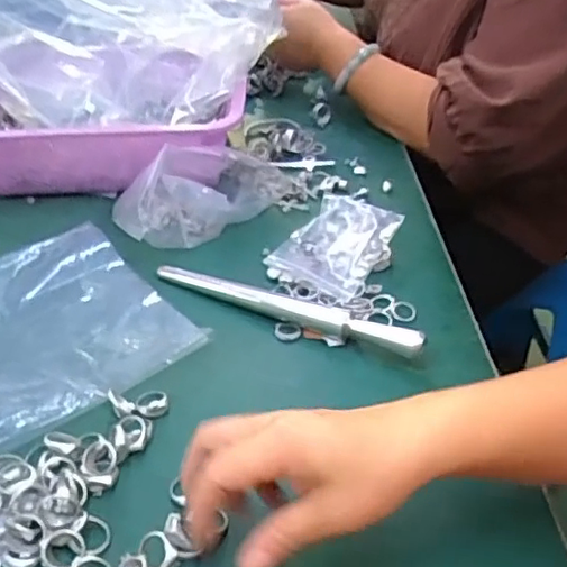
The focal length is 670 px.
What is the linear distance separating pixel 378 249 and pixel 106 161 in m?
0.281

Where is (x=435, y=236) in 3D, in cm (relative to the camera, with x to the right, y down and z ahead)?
(14.2, -3.9, 63.6)

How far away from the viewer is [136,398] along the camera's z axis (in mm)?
478

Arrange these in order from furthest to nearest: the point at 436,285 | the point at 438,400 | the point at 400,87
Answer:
the point at 400,87 > the point at 436,285 > the point at 438,400

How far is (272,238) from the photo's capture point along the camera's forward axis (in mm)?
640

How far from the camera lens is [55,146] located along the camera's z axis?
660 mm

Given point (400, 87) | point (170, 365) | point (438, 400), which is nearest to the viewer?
point (438, 400)

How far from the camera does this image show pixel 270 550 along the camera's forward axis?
12.51 inches

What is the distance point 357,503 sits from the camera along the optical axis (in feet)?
1.015

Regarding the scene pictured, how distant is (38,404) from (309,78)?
61.0 centimetres

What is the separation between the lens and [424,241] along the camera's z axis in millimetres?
625

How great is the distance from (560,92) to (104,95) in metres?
0.476

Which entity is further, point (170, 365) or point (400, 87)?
point (400, 87)

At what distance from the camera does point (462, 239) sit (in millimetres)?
898

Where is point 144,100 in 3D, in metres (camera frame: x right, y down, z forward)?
(-0.152, -0.193, 0.776)

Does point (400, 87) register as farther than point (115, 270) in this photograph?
Yes

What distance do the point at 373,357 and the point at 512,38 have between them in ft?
1.227

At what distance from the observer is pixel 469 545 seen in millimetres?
377

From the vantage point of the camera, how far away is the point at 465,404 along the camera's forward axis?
0.336 m

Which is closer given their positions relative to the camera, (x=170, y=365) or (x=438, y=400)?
(x=438, y=400)

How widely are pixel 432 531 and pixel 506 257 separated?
0.620 metres

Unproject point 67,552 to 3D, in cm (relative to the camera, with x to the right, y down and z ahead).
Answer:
(-12.5, 15.9, 37.7)

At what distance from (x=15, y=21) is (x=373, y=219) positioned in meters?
0.401
